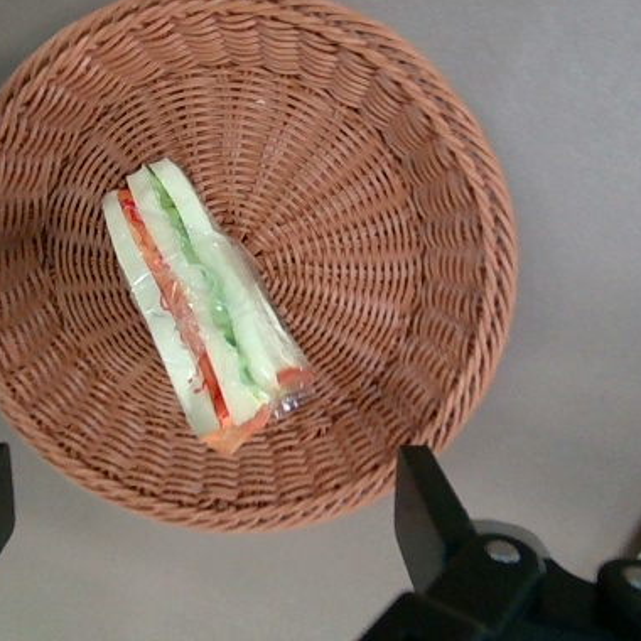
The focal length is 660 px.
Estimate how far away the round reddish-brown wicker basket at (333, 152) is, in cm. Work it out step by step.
Real span ≈ 29.1 cm
Edges: (12, 424), (447, 86)
Apparent span = √((447 − 12)² + (424 − 86)²) = 551 px
Distance from the camera = focal length × real span ÷ apparent span = 660 × 29.1 ÷ 551 = 34.9 cm
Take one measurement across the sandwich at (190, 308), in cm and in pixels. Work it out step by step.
Real span ≈ 5.8 cm
Edges: (151, 330), (254, 273)
Apparent span = √((254 − 151)² + (330 − 273)²) = 118 px
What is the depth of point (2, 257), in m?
0.360
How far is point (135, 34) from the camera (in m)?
0.315
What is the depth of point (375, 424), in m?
0.373
